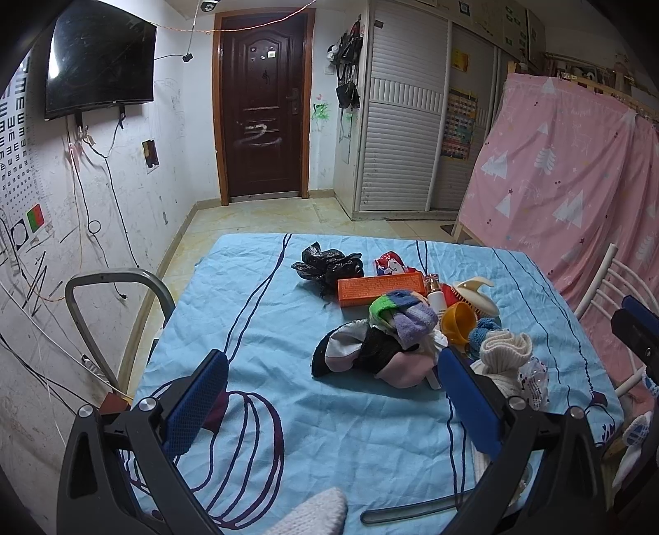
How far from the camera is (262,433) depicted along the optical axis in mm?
159

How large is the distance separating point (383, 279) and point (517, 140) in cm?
165.4

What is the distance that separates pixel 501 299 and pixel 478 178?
1.570 metres

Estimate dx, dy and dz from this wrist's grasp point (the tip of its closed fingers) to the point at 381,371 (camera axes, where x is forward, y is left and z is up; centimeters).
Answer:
(5.8, -4.0, -3.7)

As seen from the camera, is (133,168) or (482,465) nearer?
(482,465)

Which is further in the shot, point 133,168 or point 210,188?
point 210,188

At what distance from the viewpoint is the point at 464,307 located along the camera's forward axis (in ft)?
0.741

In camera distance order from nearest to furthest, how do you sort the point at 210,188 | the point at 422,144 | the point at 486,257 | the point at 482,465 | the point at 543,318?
the point at 482,465 → the point at 543,318 → the point at 486,257 → the point at 422,144 → the point at 210,188

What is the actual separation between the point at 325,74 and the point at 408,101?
0.840 m

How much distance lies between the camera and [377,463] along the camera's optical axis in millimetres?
145

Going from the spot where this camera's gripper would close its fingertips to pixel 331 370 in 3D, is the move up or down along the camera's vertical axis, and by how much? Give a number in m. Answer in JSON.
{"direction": "down", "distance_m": 0.037}

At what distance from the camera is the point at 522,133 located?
40.99 inches

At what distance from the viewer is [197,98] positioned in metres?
1.597

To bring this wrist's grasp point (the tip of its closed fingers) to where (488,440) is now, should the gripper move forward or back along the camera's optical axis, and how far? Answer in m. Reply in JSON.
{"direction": "back", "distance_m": 0.074}

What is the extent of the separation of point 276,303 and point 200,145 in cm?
238.2

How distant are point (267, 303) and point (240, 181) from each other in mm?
2402

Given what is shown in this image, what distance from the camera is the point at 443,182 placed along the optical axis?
2114 millimetres

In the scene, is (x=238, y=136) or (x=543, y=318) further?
(x=238, y=136)

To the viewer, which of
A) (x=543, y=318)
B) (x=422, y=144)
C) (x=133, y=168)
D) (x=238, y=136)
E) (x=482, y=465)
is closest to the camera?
(x=482, y=465)

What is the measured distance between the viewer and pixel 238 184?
7.521 feet

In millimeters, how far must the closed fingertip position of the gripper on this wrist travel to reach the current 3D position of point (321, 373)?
82

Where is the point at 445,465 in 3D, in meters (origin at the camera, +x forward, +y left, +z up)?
(0.138, -0.086, -0.139)

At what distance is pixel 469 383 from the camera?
78mm

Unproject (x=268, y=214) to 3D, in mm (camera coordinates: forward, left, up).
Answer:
(2179, 564, 594)

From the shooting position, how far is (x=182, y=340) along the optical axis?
21.8cm

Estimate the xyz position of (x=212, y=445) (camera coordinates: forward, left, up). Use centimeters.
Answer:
(14.5, 8.9, -12.3)

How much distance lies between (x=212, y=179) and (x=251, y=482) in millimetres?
2574
